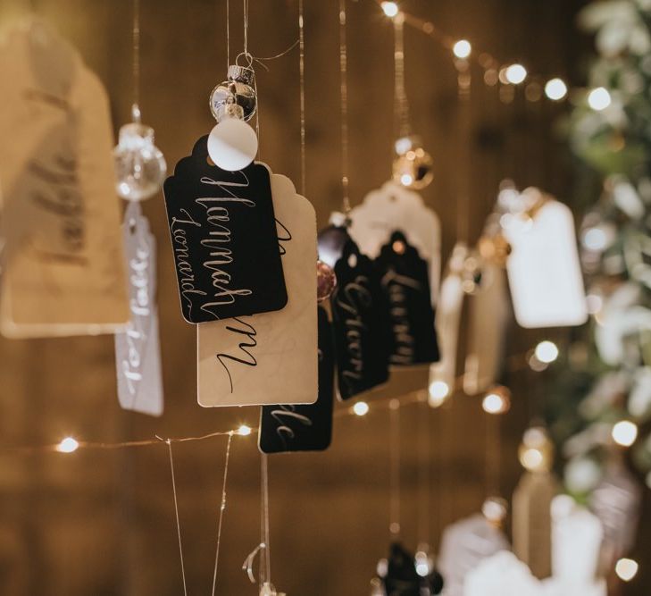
[request] Can you tell how far the white matte bauble at pixel <232, 144> is from the camera, in cm? Number only.
[reply] 43.6
[request] please estimate depth for the clear glass bauble at pixel <137, 163>
Answer in cm. Number only.
[reply] 46.7
[request] Give the depth of the black tag with white lettering at pixel <222, 239> relative to the camera. Answer in cm. Number only.
[reply] 44.7
[request] From this vantage point, how far off is the hanging paper tag at pixel <269, 336>, in cm? Number only.
[reply] 45.8
[request] Please verify whether the lens is less than 20 cm from pixel <292, 386>. Yes or no?
[reply] No
[request] depth of pixel <406, 246> relative to pixel <244, 146>, how much more
Answer in cm. Number only.
[reply] 16.5
[request] Let me know the depth of pixel <281, 197>. Answer in cm. Number only.
[reply] 46.2
